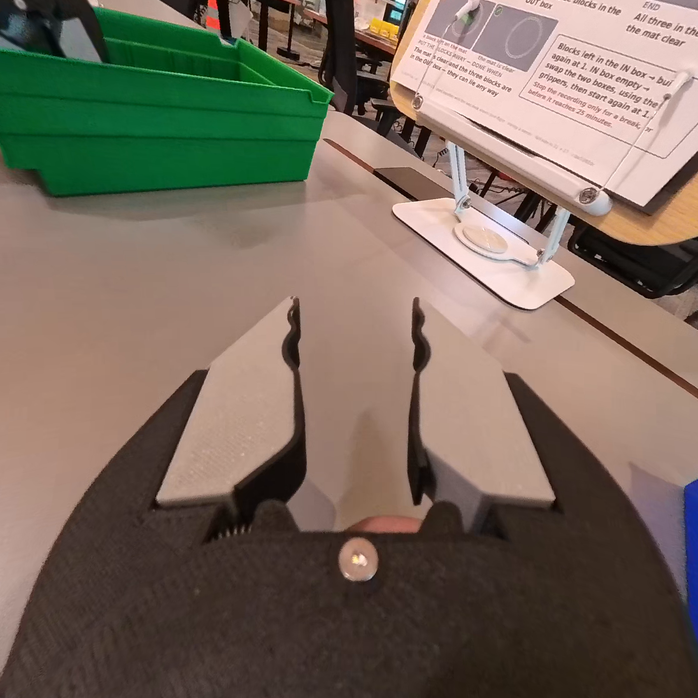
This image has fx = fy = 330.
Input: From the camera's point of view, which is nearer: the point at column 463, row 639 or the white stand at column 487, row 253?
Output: the point at column 463, row 639
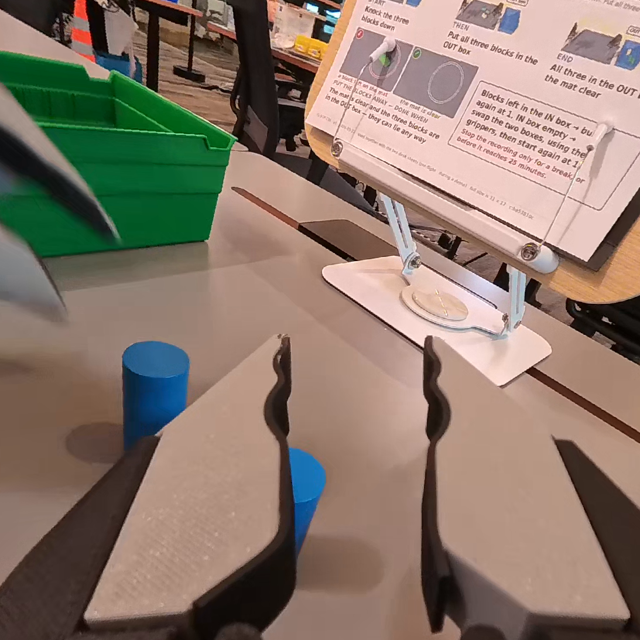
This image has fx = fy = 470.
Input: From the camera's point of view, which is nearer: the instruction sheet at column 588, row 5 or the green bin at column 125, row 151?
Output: the instruction sheet
